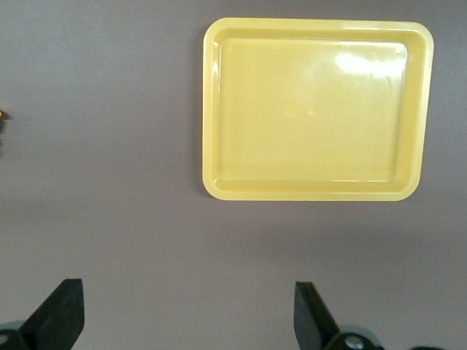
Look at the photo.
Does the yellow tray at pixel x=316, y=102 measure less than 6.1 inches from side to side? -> No
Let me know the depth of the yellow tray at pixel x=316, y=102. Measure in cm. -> 55.3
